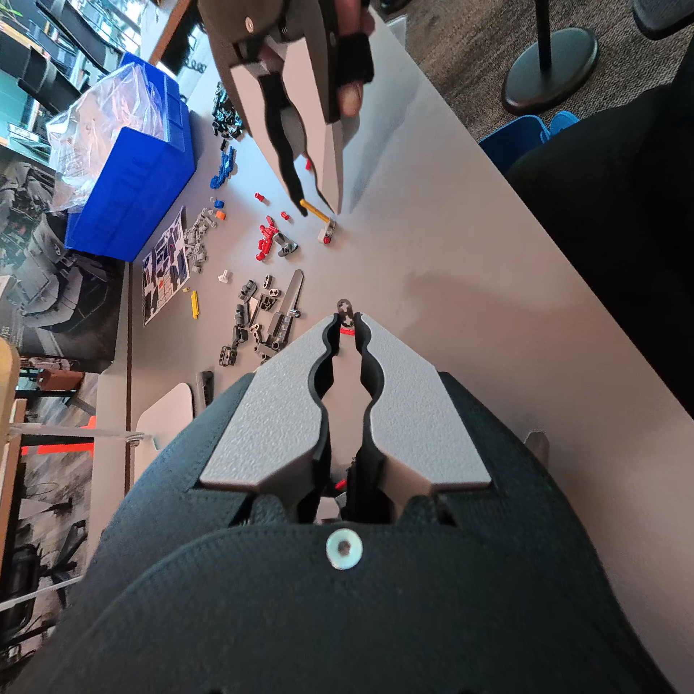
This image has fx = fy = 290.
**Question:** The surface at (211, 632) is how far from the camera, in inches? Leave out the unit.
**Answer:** 1.6

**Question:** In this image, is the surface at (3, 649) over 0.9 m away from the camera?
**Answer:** Yes.

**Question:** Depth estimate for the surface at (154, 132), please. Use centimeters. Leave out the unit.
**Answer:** 47.6

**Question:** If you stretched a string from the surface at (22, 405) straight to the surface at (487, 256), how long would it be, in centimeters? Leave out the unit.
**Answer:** 191.8

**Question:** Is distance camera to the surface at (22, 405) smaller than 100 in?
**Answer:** Yes.

